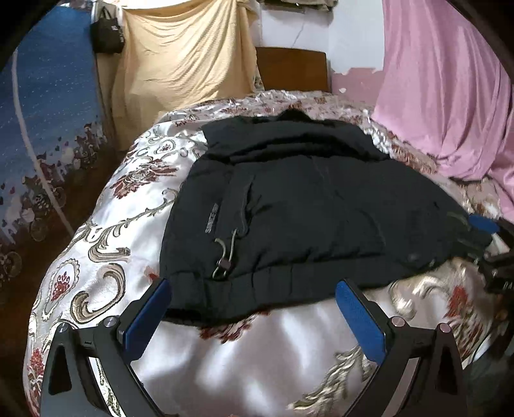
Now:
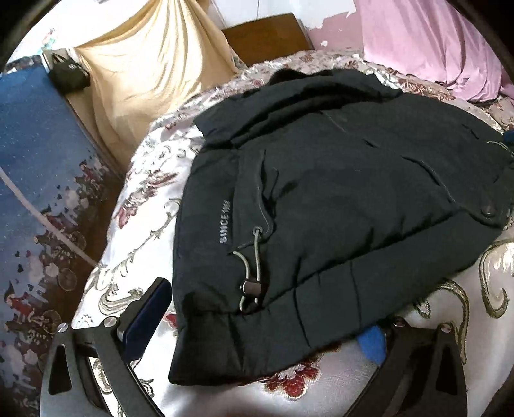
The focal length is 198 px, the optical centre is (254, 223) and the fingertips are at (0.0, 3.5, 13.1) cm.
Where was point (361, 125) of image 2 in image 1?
[338, 178]
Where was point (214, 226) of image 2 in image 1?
[203, 220]
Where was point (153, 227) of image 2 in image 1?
[149, 206]
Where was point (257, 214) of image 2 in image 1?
[237, 219]
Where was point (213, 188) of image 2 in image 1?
[206, 192]
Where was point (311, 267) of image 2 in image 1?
[266, 261]
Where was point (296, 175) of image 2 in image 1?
[273, 201]
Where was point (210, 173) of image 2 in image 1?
[207, 179]
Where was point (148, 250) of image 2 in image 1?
[143, 222]
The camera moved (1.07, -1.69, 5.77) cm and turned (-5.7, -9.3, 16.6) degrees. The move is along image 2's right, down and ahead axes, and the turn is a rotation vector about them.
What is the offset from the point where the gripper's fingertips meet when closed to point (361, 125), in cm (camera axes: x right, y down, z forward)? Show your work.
Same point in image 1: (338, 178)
Lens distortion: too large to triangulate
Depth ≈ 24.1 cm
Right of the camera ≈ 16.3 cm
Down from the camera ≈ -14.9 cm
From the fingertips = (right, down, depth) - fingertips = (16.3, -14.9, 24.1) - (0.0, 3.5, 13.1) = (16.3, -18.4, 11.0) cm
Between the fingers? no
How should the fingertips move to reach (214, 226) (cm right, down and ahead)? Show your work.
Same point in image 1: (203, 220)
Lens distortion: small
Corrected for the turn = (203, 220) rotated by (5.7, 9.3, -16.6) degrees = (234, 211)
Parallax in x = 234 - 214 = 20 px
Pixels from centre = 234 - 254 = -20 px
Depth = (focal length · move right - pixels from centre · move ahead) / parallax = (198 · 1.07 - (-20) · 5.77) / 20 = (211.86 - (-115.4)) / 20 = 327.26 / 20 = 16.4 cm
Right of the camera = (x - centre x) · depth / focal length = (214 - 254) · 16.4 / 198 = -3.3 cm
Down from the camera = (y - centre y) · depth / focal length = (226 - 223) · 16.4 / 198 = 0.2 cm
From the fingertips = (right, down, depth) - fingertips = (-3.3, 0.2, 16.4) - (0.0, 3.5, 13.1) = (-3.3, -3.3, 3.3) cm
Between the fingers? no
